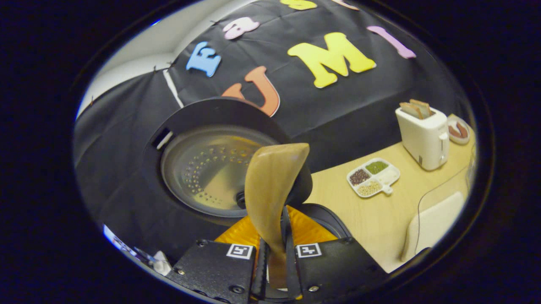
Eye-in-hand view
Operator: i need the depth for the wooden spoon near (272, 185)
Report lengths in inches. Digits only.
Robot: 2.9
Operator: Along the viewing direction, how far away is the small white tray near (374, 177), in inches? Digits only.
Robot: 13.8
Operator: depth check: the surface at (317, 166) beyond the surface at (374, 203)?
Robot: yes
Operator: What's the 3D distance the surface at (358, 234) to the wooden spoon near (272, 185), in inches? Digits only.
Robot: 13.7
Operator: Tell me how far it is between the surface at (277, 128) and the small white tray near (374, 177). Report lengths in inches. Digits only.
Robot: 16.2
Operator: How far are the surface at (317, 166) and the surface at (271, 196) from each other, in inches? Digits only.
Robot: 24.9
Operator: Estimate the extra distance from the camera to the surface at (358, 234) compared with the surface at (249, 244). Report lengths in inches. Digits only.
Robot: 6.5
